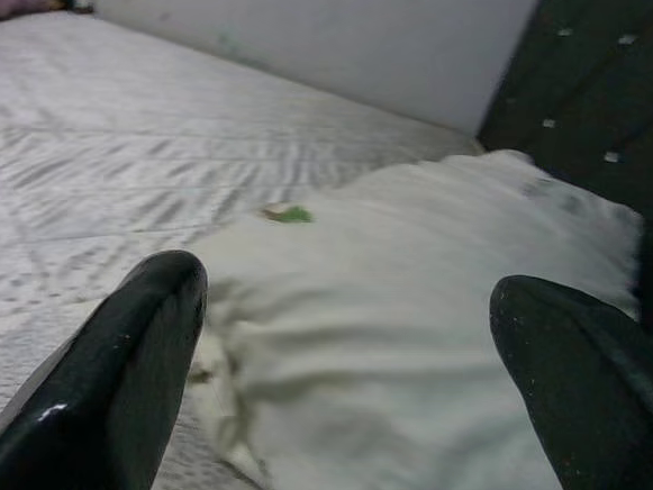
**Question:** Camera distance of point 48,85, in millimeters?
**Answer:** About 821 millimeters

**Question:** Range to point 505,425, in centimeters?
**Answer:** About 24.2 centimeters

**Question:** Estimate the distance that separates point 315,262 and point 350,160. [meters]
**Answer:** About 0.653 meters

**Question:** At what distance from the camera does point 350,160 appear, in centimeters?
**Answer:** About 94.5 centimeters

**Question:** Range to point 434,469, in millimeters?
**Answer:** About 237 millimeters

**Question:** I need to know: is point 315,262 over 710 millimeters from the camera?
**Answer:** No

